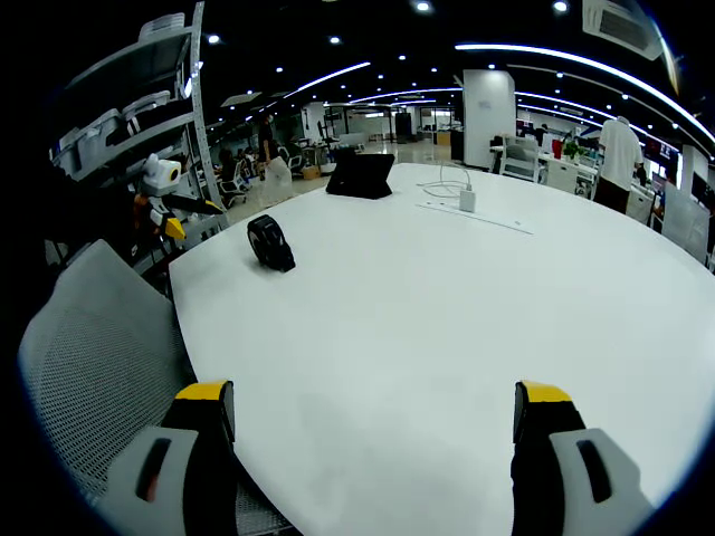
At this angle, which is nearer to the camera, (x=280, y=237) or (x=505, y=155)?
(x=280, y=237)

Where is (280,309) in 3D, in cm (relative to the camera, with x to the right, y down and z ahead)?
(-11.7, 4.9, 30.8)

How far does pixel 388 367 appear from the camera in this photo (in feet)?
0.722

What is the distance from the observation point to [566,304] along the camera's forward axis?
24.3 centimetres

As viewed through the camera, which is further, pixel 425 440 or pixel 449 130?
pixel 449 130

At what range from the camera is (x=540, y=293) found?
0.272 metres

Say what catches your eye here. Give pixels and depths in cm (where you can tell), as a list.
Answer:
- tape measure (270, 241): 36.7 cm
- grey mesh chair (102, 336)

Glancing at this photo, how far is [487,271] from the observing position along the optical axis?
1.073 ft

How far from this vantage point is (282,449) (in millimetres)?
154

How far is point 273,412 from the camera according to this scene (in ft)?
0.606

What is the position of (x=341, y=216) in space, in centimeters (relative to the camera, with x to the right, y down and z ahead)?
(-6.3, -14.3, 57.0)

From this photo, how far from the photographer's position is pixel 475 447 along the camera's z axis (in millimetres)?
139

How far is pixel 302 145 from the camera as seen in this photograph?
4.927 meters

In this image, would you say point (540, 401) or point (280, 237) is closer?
point (540, 401)

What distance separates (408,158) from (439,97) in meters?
2.463

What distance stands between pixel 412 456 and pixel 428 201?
0.582 meters

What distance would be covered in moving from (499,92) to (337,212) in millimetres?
5663

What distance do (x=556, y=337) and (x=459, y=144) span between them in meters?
6.124
